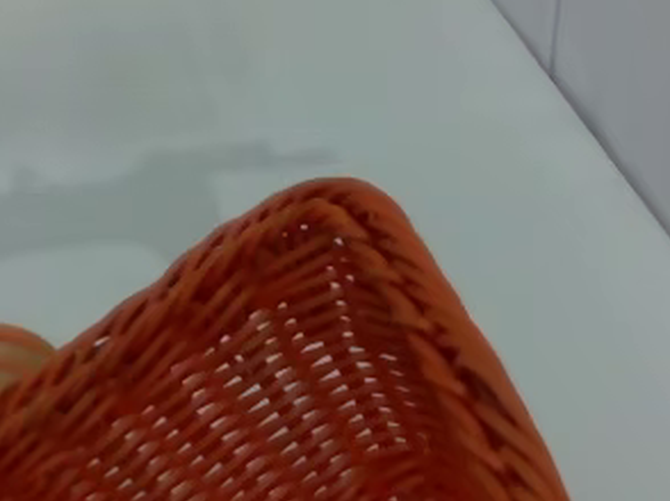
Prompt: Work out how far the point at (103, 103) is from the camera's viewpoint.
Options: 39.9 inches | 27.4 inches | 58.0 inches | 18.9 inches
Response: 27.4 inches

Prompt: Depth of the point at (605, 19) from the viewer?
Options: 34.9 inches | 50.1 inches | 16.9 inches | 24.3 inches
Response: 24.3 inches

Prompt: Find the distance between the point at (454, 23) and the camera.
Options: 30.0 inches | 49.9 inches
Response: 30.0 inches

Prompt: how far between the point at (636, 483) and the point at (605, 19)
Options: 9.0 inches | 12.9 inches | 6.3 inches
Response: 9.0 inches

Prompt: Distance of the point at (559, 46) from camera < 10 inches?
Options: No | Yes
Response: No

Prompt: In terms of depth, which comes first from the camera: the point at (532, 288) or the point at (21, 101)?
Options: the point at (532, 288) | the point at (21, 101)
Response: the point at (532, 288)

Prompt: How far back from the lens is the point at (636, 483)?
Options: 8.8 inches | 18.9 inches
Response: 18.9 inches

